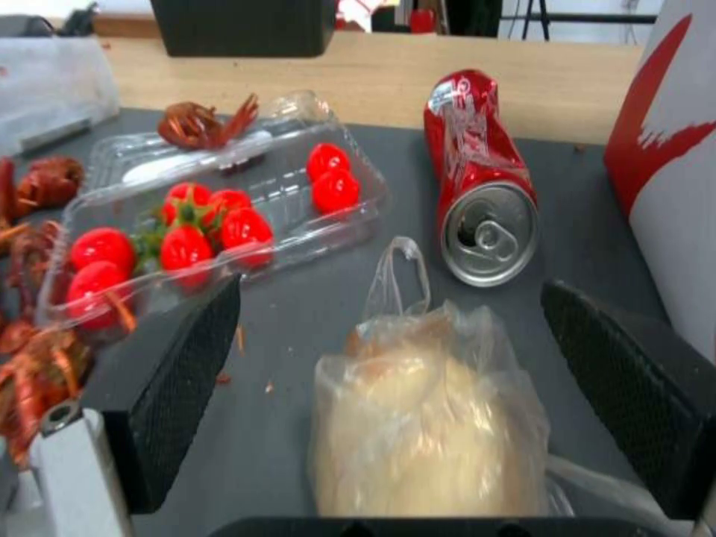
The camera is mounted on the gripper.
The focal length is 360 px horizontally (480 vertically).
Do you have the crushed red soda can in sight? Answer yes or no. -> yes
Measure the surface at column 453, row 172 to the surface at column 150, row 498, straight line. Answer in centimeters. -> 18.9 cm
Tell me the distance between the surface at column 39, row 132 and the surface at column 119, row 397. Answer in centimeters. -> 37.1 cm
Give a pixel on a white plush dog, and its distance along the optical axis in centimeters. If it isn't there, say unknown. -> unknown
